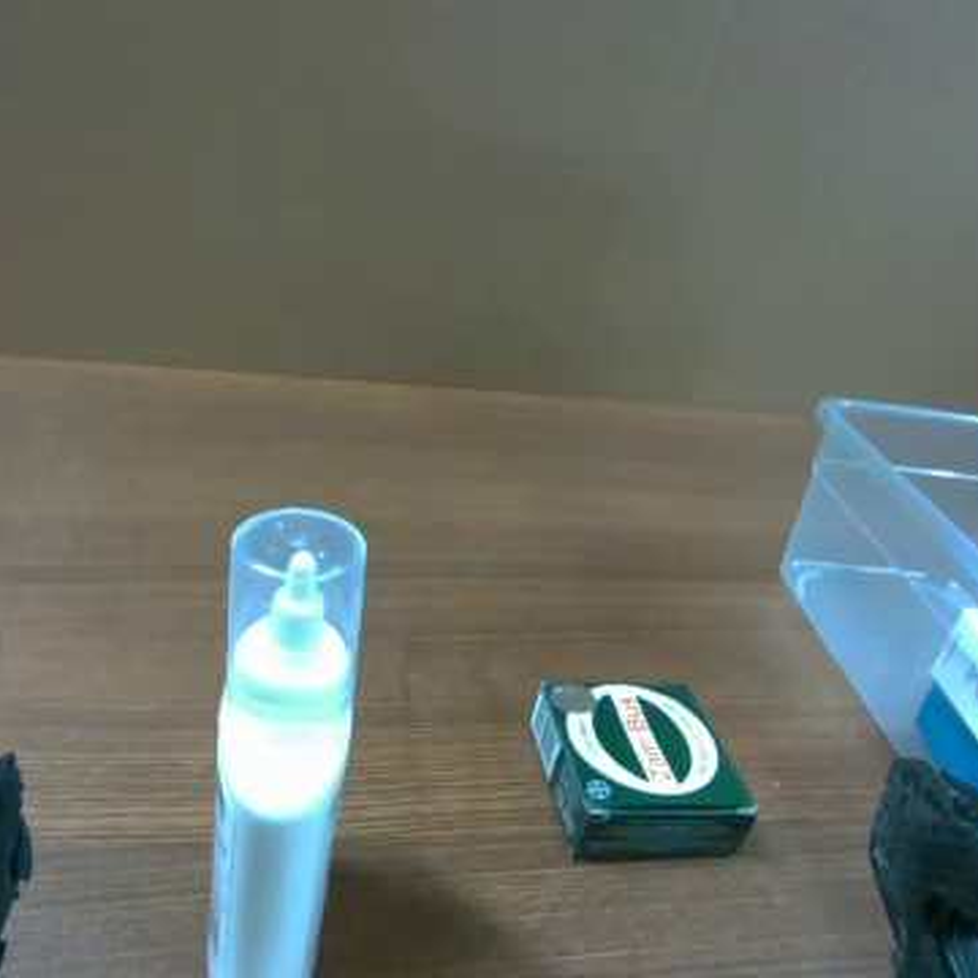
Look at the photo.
Along the camera's depth axis, the bottle relative to the green box at x=650, y=789 is closer.
versus the bottle, the container at x=908, y=503 in camera depth: farther
Vertical direction of the container at x=908, y=503 from the bottle in the frame: up
Horizontal move in the image needed to bring the container at x=908, y=503 to the bottle: left.
If the bottle were picked up and set down at the green box at x=650, y=789, it would have traveled across the image to the right.
The answer for where the container at x=908, y=503 is vertically in the image relative to the green box at x=650, y=789 is up.
